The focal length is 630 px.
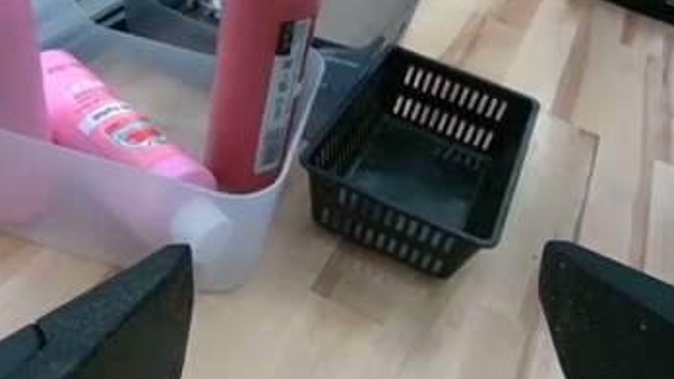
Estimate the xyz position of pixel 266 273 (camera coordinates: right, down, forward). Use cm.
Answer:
(-3.9, 4.5, 33.9)

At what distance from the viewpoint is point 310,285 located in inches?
13.32

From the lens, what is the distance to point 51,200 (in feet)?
0.968

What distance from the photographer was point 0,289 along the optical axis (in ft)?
0.983

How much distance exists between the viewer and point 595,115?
0.522 metres

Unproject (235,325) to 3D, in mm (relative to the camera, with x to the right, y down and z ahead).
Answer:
(-51, 67, 312)

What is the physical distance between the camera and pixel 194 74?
0.408 metres

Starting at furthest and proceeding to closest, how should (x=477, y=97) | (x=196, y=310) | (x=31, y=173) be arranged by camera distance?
(x=477, y=97)
(x=196, y=310)
(x=31, y=173)

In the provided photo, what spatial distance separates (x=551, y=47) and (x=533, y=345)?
0.347 meters

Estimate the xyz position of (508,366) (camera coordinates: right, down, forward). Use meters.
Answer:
(0.087, 0.090, 0.327)

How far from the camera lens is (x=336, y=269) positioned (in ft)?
1.147

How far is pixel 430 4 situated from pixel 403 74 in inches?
7.99

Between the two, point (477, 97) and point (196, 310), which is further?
point (477, 97)

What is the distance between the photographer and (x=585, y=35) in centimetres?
62.6

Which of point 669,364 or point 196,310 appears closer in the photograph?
point 669,364

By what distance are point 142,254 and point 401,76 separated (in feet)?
0.728

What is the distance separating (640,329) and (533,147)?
1.334 feet

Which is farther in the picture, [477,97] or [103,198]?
[477,97]

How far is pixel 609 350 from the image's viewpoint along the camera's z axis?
88 millimetres

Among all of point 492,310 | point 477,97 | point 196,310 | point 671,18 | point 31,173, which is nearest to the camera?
point 31,173

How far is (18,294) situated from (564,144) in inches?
15.15

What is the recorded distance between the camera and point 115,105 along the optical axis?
332 millimetres

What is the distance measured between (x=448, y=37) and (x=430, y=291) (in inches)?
11.56
